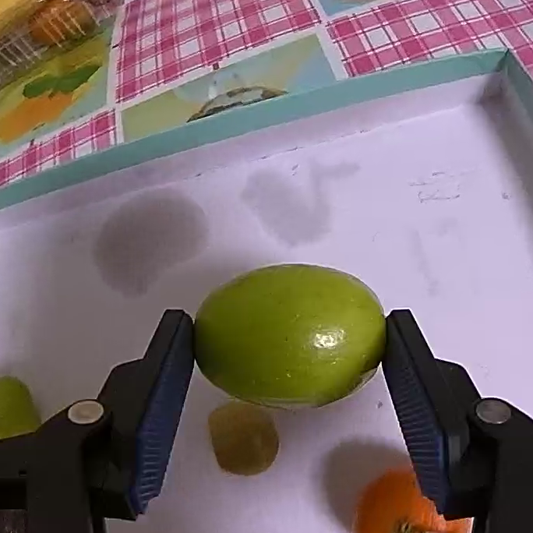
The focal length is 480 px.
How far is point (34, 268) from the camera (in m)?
0.220
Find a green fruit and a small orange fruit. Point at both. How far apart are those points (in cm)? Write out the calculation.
Green fruit: at (283, 333), depth ≈ 10.4 cm
Small orange fruit: at (400, 530), depth ≈ 10.6 cm
Gap in the image plane ≈ 6.9 cm
Depth gap = 10.6 - 10.4 = 0.2 cm
Distance = √(gap in the image plane² + depth gap²) = √(6.9² + 0.2²) = 6.9 cm
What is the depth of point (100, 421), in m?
0.072
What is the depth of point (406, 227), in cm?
18.2
